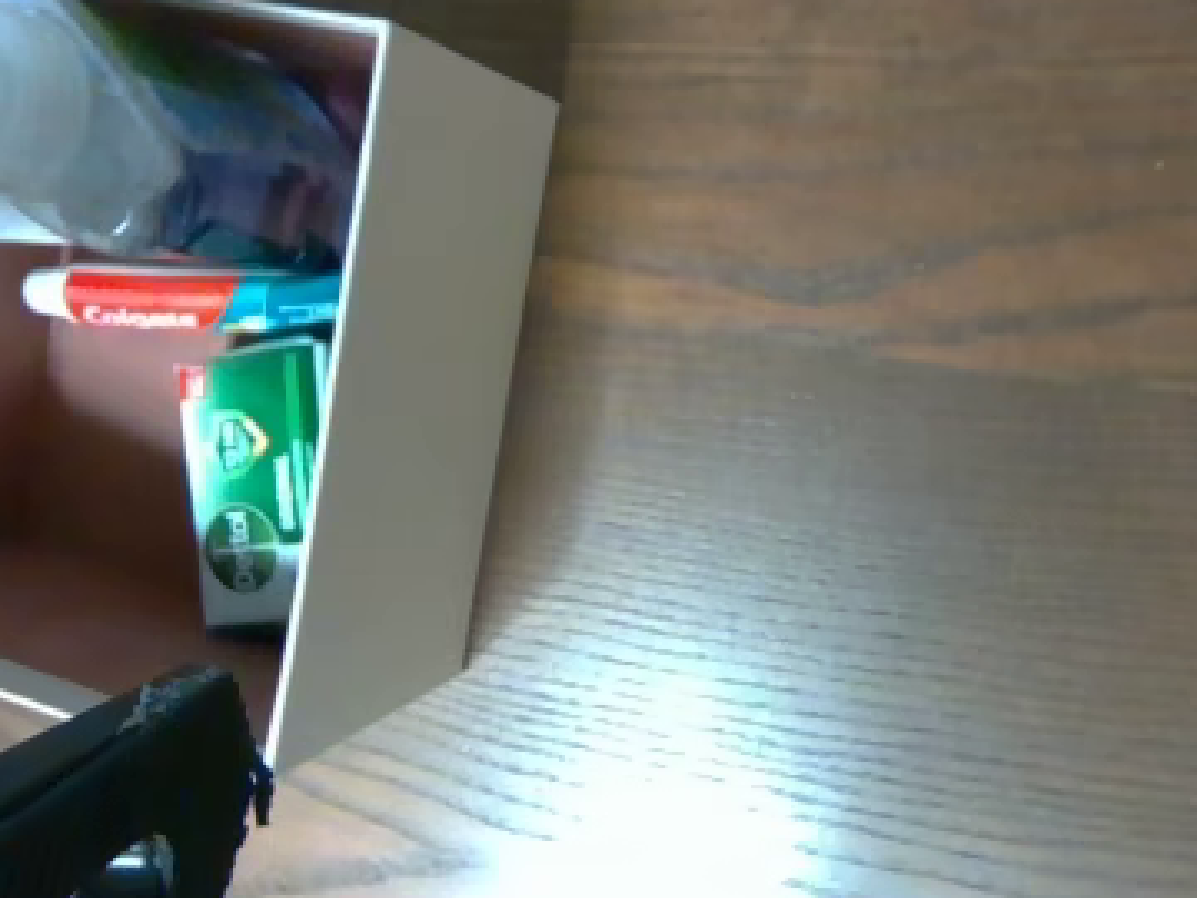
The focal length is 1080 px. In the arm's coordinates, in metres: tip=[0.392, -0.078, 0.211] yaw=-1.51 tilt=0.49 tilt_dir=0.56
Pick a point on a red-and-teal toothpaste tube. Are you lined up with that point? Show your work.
Red-and-teal toothpaste tube: pixel (104, 294)
Where the gripper would land: (949, 491)
Gap right in the image ≈ -0.277 m
Gap up in the image ≈ 0.058 m
Image right, in the arm's axes = (cos(yaw), sin(yaw)) = (cos(-1.51), sin(-1.51)) = (0.061, -0.998)
Image up, in the arm's axes = (-sin(yaw), cos(yaw)) = (0.998, 0.061)
Move = gap right × image right + gap up × image up = -0.277 × (0.061, -0.998) + 0.058 × (0.998, 0.061) = (0.041, 0.280) m
Target = tip + move = (0.392, -0.078) + (0.041, 0.280) = (0.433, 0.202) m
Distance to move = √(0.041² + 0.280²) = 0.283 m
Lined up (within 0.02 m)? 0.283 ≥ 0.02, so no
